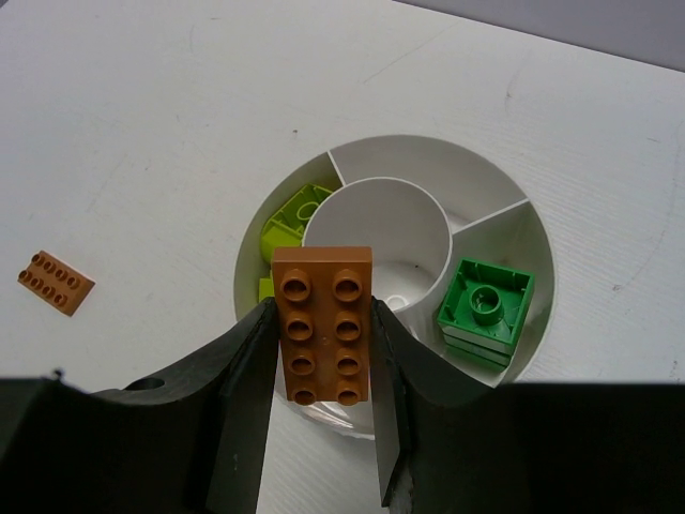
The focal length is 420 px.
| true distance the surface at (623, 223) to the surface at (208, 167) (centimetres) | 31.9 |
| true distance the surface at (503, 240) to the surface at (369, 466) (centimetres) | 15.2 |
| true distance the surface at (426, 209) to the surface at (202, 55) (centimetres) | 35.9 |
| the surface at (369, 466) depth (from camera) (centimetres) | 24.6 |
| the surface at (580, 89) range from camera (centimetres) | 31.6 |
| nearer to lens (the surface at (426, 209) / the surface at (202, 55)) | surface at (426, 209) |
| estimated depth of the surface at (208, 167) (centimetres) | 36.3 |
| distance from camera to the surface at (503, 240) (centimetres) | 19.5 |
